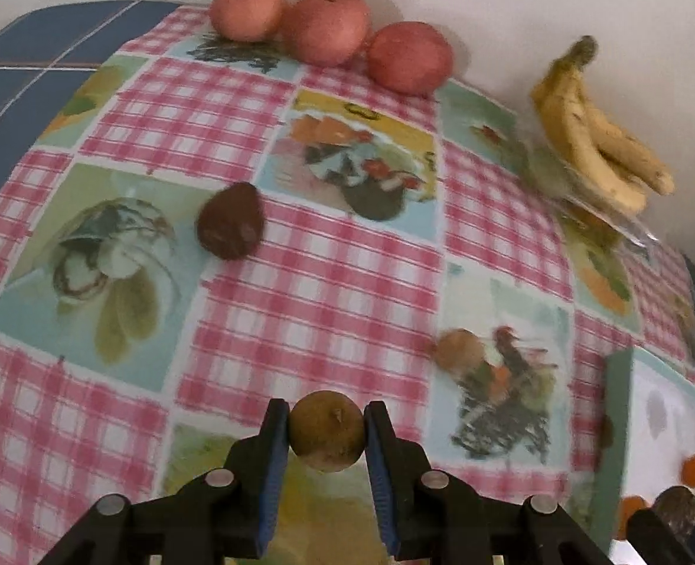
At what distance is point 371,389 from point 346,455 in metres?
0.07

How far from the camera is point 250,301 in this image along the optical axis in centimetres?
17.2

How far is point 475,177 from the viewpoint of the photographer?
26.8cm

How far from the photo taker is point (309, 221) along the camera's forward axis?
7.91 inches

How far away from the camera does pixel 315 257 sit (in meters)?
0.19

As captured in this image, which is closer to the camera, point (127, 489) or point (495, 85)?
point (127, 489)

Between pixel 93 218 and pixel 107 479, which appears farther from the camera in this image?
pixel 93 218

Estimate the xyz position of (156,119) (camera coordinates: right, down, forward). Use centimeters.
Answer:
(-12.5, -11.3, 20.1)

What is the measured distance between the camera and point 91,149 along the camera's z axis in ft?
0.59

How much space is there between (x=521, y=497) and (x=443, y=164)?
0.772ft

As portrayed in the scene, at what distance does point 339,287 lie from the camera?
0.624 feet

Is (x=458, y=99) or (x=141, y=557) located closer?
(x=141, y=557)

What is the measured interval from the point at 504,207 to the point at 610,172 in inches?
4.52

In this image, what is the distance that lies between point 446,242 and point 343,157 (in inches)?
3.38

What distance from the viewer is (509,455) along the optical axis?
7.07 inches

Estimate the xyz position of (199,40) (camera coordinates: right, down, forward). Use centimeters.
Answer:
(-12.9, -22.6, 25.9)

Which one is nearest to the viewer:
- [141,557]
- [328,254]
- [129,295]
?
[141,557]

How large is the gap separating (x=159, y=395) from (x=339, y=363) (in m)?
0.09

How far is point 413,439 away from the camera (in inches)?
6.60

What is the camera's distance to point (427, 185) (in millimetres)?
242

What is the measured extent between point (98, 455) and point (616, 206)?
1.316 feet

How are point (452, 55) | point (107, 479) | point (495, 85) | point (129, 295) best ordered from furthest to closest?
1. point (495, 85)
2. point (452, 55)
3. point (129, 295)
4. point (107, 479)

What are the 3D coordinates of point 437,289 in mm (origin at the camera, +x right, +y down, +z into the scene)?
(53, 4, 208)
